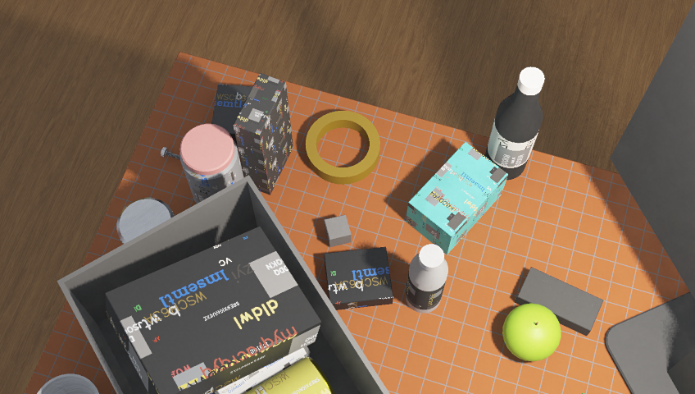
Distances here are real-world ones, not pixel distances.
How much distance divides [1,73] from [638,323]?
175.6 centimetres

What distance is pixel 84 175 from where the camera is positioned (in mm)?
2342

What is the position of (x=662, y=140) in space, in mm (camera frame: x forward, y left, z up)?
(1120, -357, 64)

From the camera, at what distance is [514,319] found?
1.262 m

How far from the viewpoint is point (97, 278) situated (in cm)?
120.7

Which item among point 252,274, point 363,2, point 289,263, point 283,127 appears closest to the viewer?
point 252,274

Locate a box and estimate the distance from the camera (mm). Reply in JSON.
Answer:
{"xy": [358, 278], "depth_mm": 1317}

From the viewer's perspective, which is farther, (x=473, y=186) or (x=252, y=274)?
(x=473, y=186)

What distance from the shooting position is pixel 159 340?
43.29 inches

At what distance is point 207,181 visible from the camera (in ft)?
4.202

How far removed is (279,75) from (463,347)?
1.290m

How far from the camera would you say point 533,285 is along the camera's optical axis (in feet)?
4.313

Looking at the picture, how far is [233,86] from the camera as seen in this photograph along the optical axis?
1434mm

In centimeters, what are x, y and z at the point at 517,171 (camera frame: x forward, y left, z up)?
(138.8, -23.8, 3.5)

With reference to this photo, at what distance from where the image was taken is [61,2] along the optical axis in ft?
8.335

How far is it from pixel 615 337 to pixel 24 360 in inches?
54.03

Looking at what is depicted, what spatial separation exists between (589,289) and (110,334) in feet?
2.117

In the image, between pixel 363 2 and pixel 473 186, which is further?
pixel 363 2
